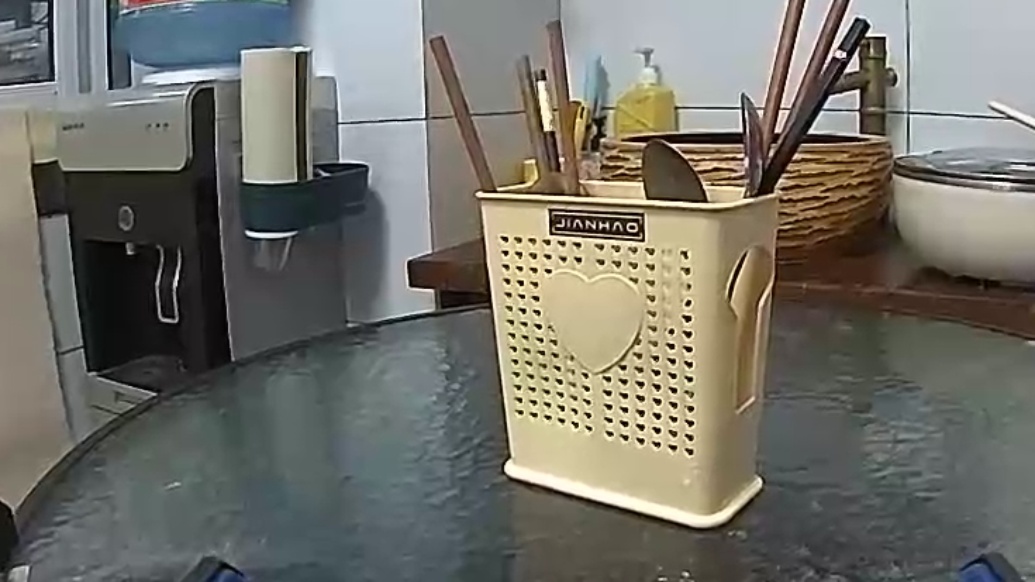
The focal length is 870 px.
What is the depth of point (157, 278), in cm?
108.8
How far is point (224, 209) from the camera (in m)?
1.032
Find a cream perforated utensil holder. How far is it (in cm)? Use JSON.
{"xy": [632, 350], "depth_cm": 40.9}
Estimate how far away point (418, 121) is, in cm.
116.5
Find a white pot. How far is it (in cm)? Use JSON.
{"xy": [997, 210], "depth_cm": 83.8}
